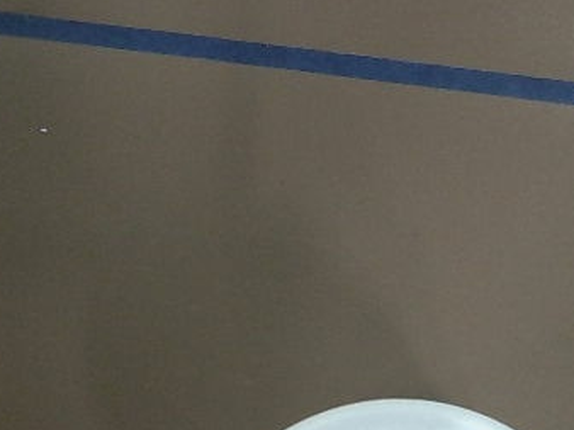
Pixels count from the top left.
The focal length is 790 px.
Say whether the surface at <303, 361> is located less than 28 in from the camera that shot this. Yes.
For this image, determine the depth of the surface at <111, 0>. Approx. 13.9 in.
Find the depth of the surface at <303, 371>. Approx. 12.6 in.
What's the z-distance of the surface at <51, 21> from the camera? Approx. 13.9 in.
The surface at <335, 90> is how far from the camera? Approx. 13.3 in.
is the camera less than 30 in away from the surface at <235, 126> Yes.
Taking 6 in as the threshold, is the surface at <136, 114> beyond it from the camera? Yes.
